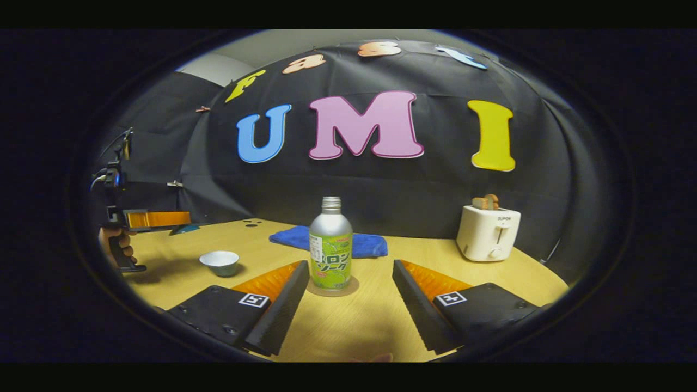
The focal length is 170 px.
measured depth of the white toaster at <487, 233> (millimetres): 306
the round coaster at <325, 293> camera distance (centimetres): 26.3
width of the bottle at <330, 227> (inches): 2.5
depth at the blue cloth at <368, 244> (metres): 0.480
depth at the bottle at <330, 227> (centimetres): 24.3
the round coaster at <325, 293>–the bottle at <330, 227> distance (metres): 0.144
